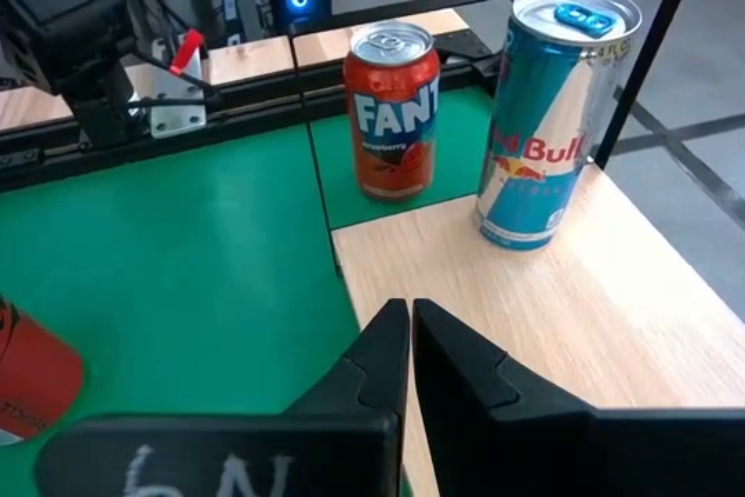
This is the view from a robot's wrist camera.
To get the red Fanta can at pixel (393, 112) sliding away from the blue-silver can at pixel (551, 124), which side of it do I hit, left or right, camera view?
right

Imagine looking back at the camera from the far side of the scene. Would the blue-silver can at pixel (551, 124) be on your left or right compared to the red Fanta can at pixel (393, 112)?
left

If a fog effect that thickens with distance were added to this image, which of the blue-silver can at pixel (551, 124) or the red Fanta can at pixel (393, 112) would stay more clearly visible?
the blue-silver can

